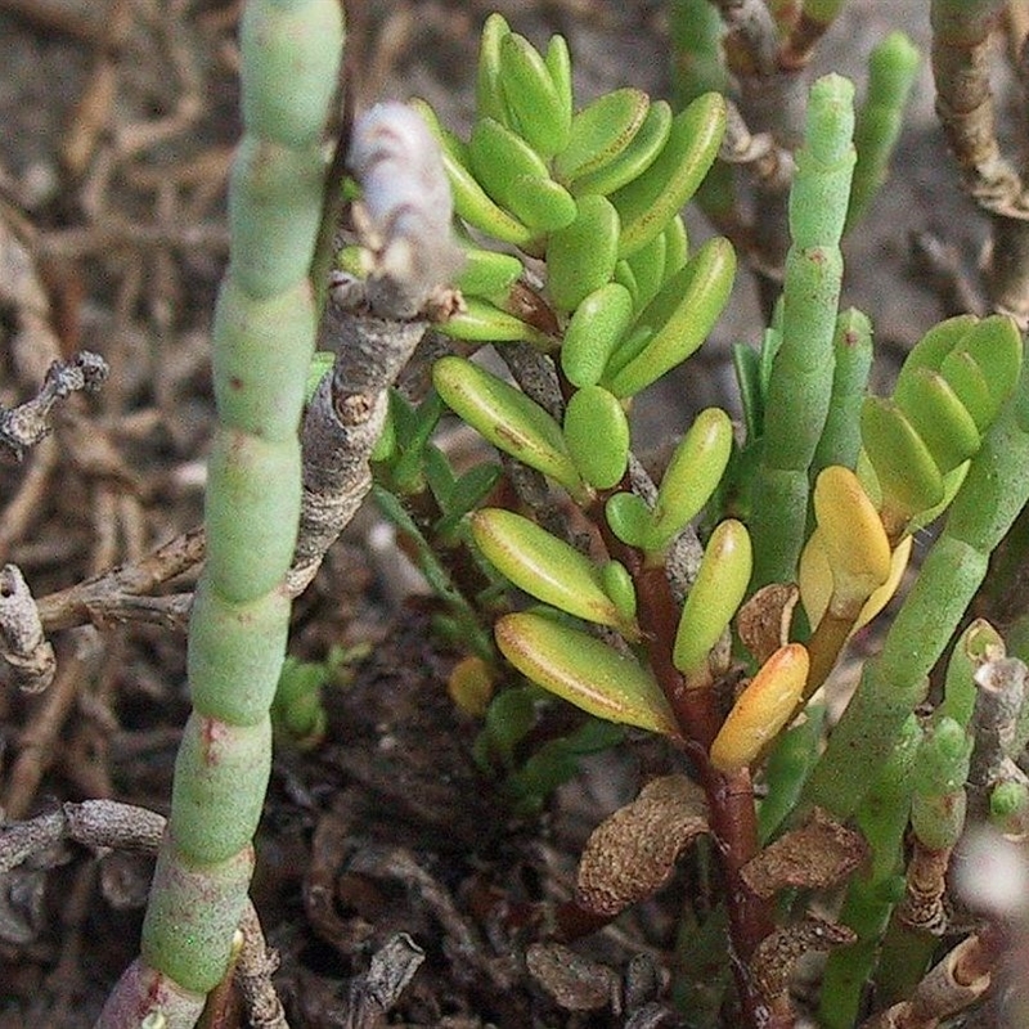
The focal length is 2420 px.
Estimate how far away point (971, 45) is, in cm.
16.5
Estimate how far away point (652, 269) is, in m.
0.145
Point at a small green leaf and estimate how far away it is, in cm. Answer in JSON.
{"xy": [584, 672], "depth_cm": 13.9}
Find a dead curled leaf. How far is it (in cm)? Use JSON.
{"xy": [639, 845], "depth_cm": 14.2}
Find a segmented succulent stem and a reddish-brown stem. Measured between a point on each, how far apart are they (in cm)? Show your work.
Segmented succulent stem: at (805, 331), depth ≈ 14.0 cm
Reddish-brown stem: at (717, 783), depth ≈ 14.1 cm
Offset across the image ≈ 2.7 cm
Depth offset = 14.1 - 14.0 = 0.1 cm
Distance = sqrt(offset across the image^2 + depth offset^2) = sqrt(2.7^2 + 0.1^2) = 2.7 cm
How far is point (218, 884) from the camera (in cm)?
12.9
